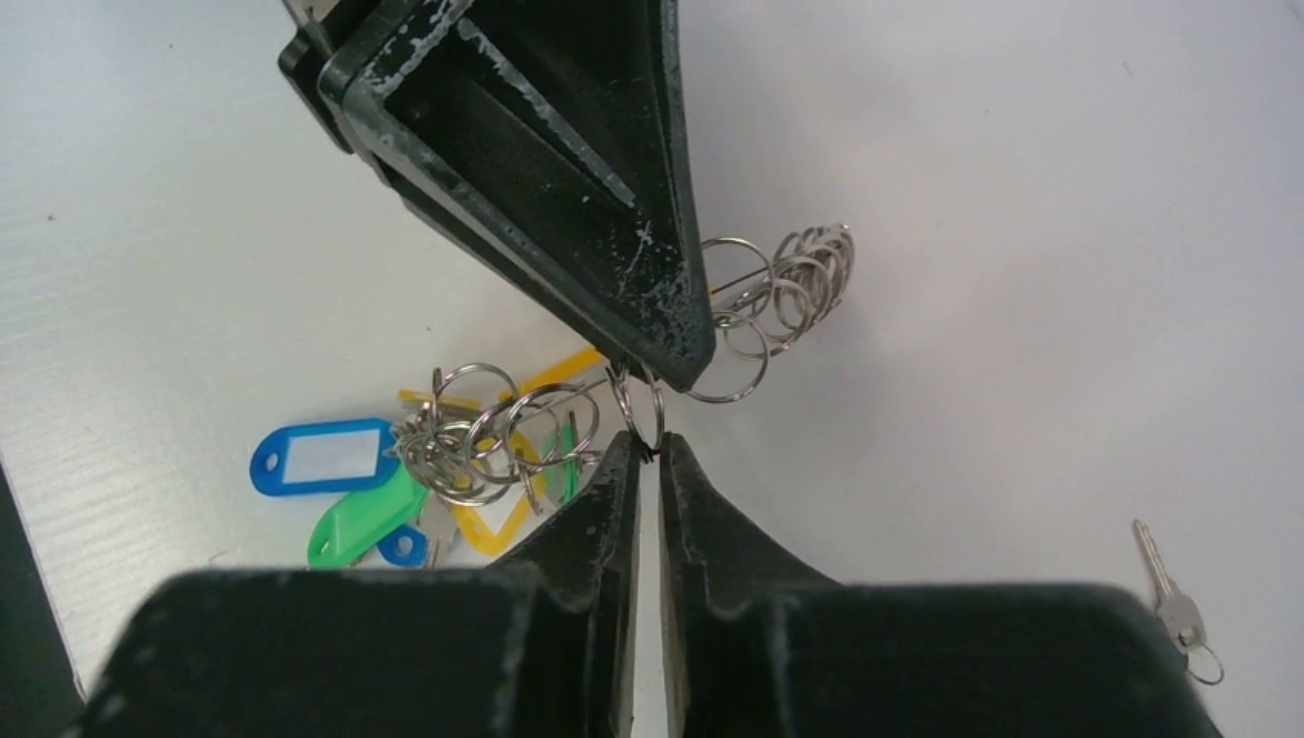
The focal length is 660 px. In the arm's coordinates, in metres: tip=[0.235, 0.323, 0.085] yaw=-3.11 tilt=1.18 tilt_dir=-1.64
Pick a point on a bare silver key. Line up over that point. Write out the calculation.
Bare silver key: at (1167, 603)
Spot straight below the gripper: (593, 484)
Gap right in the image ≈ 0.241 m
Gap up in the image ≈ -0.045 m
Image right, in the arm's axes = (cos(yaw), sin(yaw)) = (cos(-3.11), sin(-3.11)) = (-1.000, -0.032)
Image up, in the arm's axes = (-sin(yaw), cos(yaw)) = (0.032, -1.000)
Move = gap right × image right + gap up × image up = 0.241 × (-1.000, -0.032) + (-0.045) × (0.032, -1.000) = (-0.242, 0.037) m
Target = tip + move = (0.235, 0.323) + (-0.242, 0.037) = (-0.007, 0.360) m
Distance to move = √((-0.242)² + 0.037²) = 0.245 m
Already lined up (within 0.02 m)? 0.245 ≥ 0.02, so no
